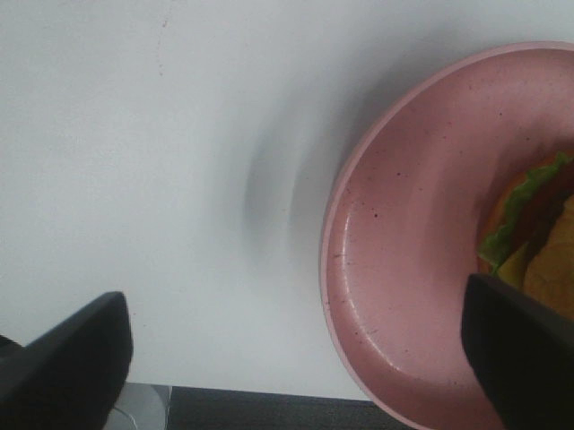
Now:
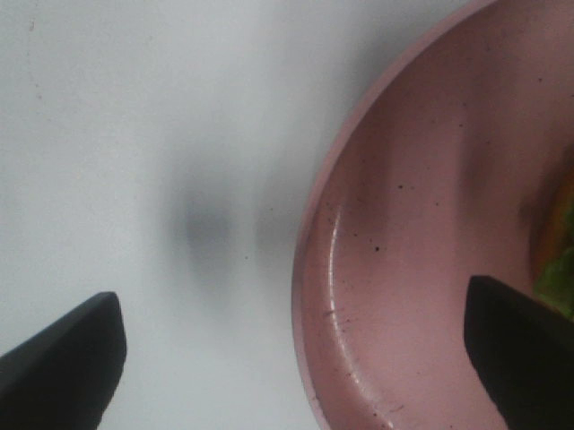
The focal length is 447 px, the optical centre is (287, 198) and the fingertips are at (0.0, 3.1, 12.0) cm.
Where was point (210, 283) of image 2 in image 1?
[255, 226]
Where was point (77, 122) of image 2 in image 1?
[184, 96]
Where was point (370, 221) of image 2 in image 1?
[374, 195]
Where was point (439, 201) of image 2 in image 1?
[422, 187]
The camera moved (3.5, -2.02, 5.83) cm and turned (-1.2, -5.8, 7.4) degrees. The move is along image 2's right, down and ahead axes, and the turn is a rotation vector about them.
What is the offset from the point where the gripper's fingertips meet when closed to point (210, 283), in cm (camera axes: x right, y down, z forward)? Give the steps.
Same point in image 1: (255, 226)
Lens distortion: small
Without the rotation = (255, 226) rotated by (1.2, 5.8, -7.4) degrees = (303, 218)
Parallax in x = 303 − 210 = 93 px
Pixels from centre = 303 − 287 = 16 px
Depth = (focal length × move right − pixels from centre × move ahead) / parallax = (447 × 3.5 − 16 × 5.83) / 93 = (1564.5 − 93.28) / 93 = 1471.22 / 93 = 15.8 cm
Right of the camera = (x − centre x) × depth / focal length = (210 − 287) × 15.8 / 447 = -2.7 cm
Down from the camera = (y − centre y) × depth / focal length = (283 − 198) × 15.8 / 447 = 3.0 cm
From the fingertips = (right, down, depth) − fingertips = (-2.7, 3.0, 15.8) − (0.0, 3.1, 12.0) = (-2.7, -0.1, 3.8) cm
Would the fingertips close on that exact spot? no
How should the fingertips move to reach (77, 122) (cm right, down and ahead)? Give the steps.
Same point in image 1: (184, 96)
Lens distortion: small
Without the rotation = (184, 96) rotated by (1.2, 5.8, -7.4) degrees = (218, 99)
Parallax in x = 218 − 77 = 141 px
Pixels from centre = 218 − 287 = -69 px
Depth = (focal length × move right − pixels from centre × move ahead) / parallax = (447 × 3.5 − (-69) × 5.83) / 141 = (1564.5 − (-402.27)) / 141 = 1966.77 / 141 = 13.9 cm
Right of the camera = (x − centre x) × depth / focal length = (77 − 287) × 13.9 / 447 = -6.5 cm
Down from the camera = (y − centre y) × depth / focal length = (122 − 198) × 13.9 / 447 = -2.4 cm
From the fingertips = (right, down, depth) − fingertips = (-6.5, -2.4, 13.9) − (0.0, 3.1, 12.0) = (-6.5, -5.5, 1.9) cm
Would the fingertips close on that exact spot? no
